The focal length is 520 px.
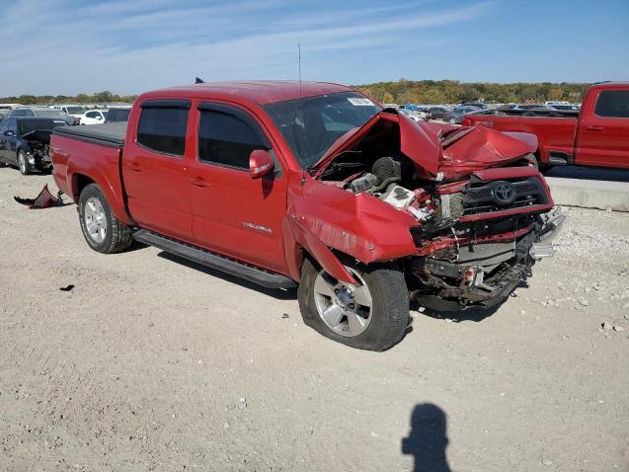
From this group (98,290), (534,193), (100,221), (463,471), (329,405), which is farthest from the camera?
(100,221)

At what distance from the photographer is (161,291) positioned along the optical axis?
5357 millimetres

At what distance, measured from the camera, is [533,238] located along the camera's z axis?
4.34 metres

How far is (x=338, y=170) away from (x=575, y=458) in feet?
8.42

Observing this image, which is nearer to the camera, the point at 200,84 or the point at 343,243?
the point at 343,243

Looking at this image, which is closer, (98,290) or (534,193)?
(534,193)

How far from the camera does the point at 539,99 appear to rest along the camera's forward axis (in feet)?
216

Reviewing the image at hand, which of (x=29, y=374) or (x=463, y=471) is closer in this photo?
(x=463, y=471)

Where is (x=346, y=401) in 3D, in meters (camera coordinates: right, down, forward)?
(0.21, 1.08, 3.44)

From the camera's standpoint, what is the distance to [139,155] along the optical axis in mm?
5494

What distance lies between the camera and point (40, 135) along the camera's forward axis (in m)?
13.7

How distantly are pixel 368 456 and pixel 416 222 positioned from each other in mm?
1521

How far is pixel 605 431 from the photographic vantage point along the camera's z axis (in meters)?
3.08

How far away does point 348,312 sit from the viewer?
404 cm

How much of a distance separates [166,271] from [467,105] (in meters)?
42.5

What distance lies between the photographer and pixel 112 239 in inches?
250

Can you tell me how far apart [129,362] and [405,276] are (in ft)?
7.24

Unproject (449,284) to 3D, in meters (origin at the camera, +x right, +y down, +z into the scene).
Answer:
(1.00, 0.36, 3.86)

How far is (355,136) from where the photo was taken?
4000mm

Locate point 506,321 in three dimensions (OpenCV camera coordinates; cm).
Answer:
(163, 73, 446)

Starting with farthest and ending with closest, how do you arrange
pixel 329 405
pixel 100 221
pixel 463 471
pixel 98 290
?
pixel 100 221 → pixel 98 290 → pixel 329 405 → pixel 463 471

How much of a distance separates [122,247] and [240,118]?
292 centimetres

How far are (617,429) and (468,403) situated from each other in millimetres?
847
